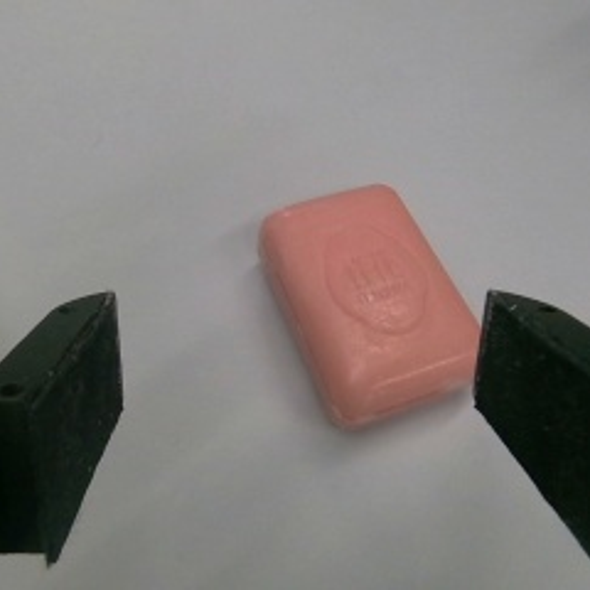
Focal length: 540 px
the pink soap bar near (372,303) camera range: 16.6 centimetres
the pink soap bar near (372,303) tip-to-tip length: 7.4 centimetres
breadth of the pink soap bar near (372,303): 5.2 centimetres
